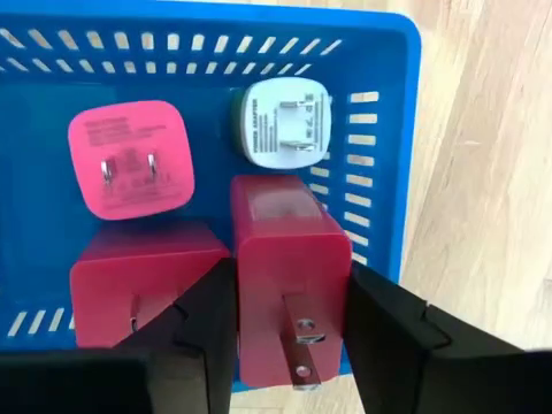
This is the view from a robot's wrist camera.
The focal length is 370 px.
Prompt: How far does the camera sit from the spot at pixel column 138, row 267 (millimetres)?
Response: 100 millimetres

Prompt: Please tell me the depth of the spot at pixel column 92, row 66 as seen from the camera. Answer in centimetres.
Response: 11.8 centimetres

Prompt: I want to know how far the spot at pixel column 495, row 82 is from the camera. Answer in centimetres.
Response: 18.5 centimetres

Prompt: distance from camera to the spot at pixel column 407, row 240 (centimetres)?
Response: 18.9 centimetres

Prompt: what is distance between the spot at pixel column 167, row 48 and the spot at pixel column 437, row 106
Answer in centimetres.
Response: 12.9 centimetres

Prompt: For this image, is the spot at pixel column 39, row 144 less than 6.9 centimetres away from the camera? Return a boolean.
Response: false

